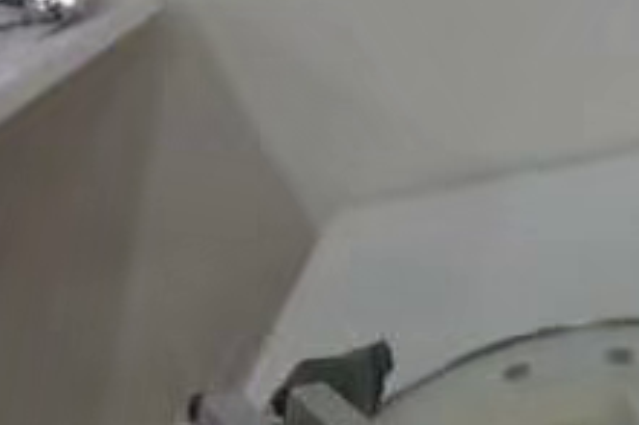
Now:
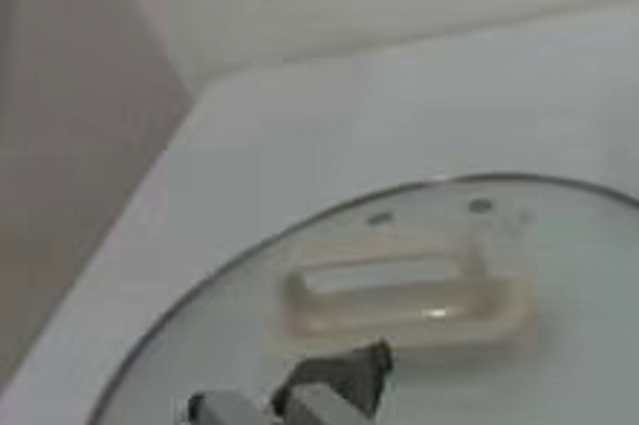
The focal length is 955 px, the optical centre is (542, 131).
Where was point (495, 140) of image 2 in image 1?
[627, 280]
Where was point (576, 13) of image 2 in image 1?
out of view
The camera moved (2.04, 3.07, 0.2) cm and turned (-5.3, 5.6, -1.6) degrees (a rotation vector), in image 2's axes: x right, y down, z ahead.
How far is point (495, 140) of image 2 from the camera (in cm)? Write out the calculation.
In image 1: (627, 280)
Lens distortion: small
Without the rotation = (627, 280) rotated by (5.3, -5.6, 1.6) degrees = (530, 191)
Disparity in y = 191 − 140 = 51 px
Pixels from centre = 191 − 131 = 60 px
Depth = (focal length × move down − pixels from centre × move ahead) ÷ disparity = (955 × 3.07 − 60 × 0.2) ÷ 51 = (2931.85 − 12) ÷ 51 = 2919.85 ÷ 51 = 57.3 cm
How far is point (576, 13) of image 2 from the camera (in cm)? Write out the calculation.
In image 1: out of view, so can't triangulate
Estimated depth ≈ 70.5 cm
